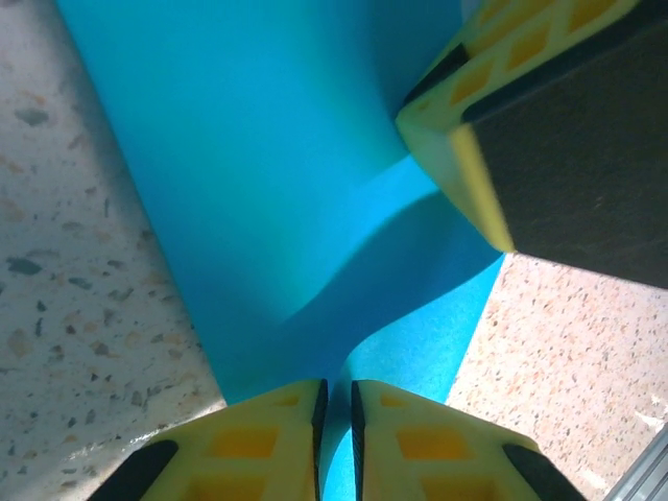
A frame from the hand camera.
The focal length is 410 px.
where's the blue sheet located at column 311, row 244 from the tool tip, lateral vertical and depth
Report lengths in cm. left 0.7, up 2.8, forward 2.4
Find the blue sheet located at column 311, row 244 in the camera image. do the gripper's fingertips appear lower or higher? lower
